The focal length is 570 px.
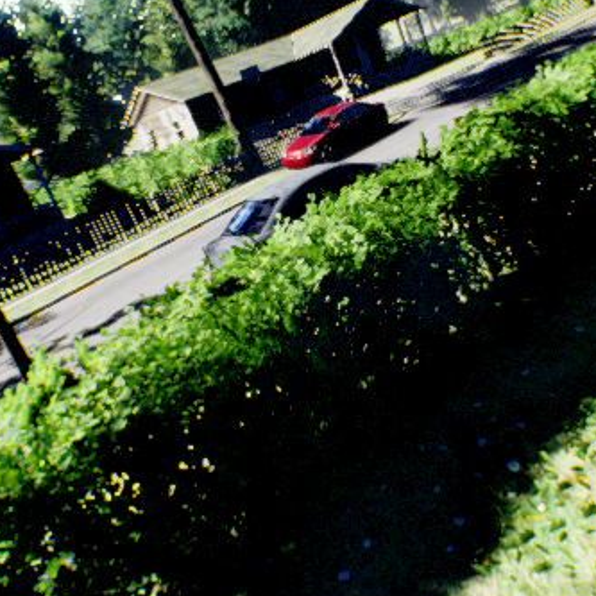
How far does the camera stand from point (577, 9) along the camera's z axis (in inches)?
1472

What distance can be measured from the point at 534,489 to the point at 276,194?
6.85m

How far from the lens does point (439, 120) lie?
19.7 meters

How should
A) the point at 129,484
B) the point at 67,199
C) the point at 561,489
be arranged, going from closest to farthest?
the point at 129,484 → the point at 561,489 → the point at 67,199

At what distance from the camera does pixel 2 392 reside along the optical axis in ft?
37.0

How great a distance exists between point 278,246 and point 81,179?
123ft

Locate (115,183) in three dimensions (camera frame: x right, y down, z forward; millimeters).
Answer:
(-10236, -6687, 32305)

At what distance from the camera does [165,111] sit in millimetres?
41446

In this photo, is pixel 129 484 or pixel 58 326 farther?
pixel 58 326

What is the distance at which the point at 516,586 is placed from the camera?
3.78 m

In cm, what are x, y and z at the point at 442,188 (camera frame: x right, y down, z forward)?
(146, -113, 558)

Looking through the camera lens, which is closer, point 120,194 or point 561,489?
point 561,489

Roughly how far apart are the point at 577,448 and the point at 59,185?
44597 millimetres

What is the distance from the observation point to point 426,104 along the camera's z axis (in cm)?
2458

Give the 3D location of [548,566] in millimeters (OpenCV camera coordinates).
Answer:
(1572, 1632, 3769)

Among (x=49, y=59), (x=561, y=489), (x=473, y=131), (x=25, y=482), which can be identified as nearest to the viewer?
(x=25, y=482)

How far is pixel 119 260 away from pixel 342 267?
586 inches

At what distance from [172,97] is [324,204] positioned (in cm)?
3604

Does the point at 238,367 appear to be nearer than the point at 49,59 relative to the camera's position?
Yes

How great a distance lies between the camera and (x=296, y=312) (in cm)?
471

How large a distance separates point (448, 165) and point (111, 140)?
72.7 m

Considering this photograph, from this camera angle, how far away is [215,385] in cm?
410

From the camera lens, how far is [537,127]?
20.3 feet
